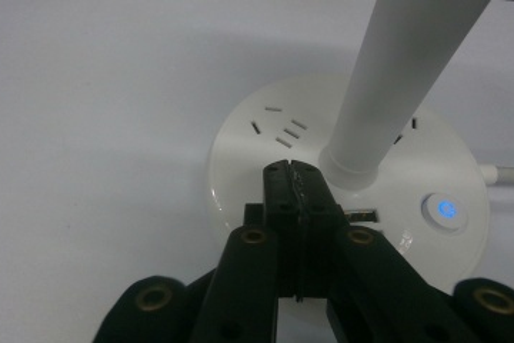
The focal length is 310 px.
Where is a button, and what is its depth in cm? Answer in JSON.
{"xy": [444, 212], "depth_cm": 11.9}
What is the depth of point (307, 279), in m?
0.080
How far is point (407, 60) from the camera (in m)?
0.073
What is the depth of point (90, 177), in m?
0.156
